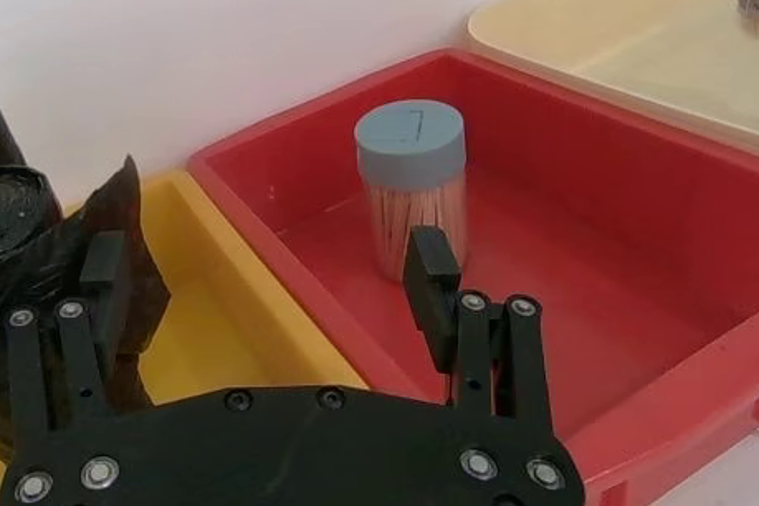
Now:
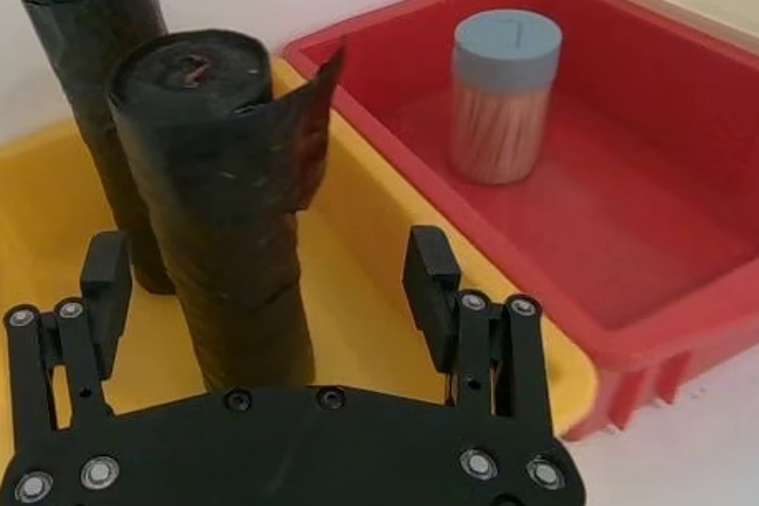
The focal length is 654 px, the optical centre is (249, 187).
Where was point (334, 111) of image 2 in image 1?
[232, 228]
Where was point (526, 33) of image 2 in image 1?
[426, 124]
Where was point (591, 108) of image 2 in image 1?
[525, 191]
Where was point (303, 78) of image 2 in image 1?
[203, 191]
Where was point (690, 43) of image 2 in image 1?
[603, 118]
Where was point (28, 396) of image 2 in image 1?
on the gripper
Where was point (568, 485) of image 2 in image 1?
on the gripper
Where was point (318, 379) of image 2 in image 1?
out of view
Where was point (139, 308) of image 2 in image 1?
hidden
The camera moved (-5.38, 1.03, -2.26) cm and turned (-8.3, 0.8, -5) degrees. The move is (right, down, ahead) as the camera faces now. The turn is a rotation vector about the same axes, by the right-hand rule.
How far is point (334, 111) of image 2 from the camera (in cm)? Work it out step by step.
Match in image 1: (232, 228)
Lens distortion: small
With the camera's turn undone = (232, 228) rotated by (8.3, -0.8, 5) degrees = (223, 131)
Disparity in x = 223 - 334 = -111 px
Pixels from centre = 223 - 249 = -26 px
Depth = (focal length * move right - pixels from centre * move ahead) / disparity = (654 * (-5.38) - (-26) * (-2.26)) / (-111) = (-3518.52 - 58.76) / (-111) = -3577.28 / (-111) = 32.2 cm
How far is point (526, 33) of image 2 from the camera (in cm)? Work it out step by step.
Match in image 1: (426, 124)
Lens distortion: small
With the camera's turn undone = (426, 124) rotated by (8.3, -0.8, 5) degrees = (429, 43)
Disparity in x = 429 - 526 = -97 px
Pixels from centre = 429 - 249 = 180 px
Depth = (focal length * move right - pixels from centre * move ahead) / disparity = (654 * (-5.38) - 180 * (-2.26)) / (-97) = (-3518.52 - (-406.8)) / (-97) = -3111.72 / (-97) = 32.1 cm
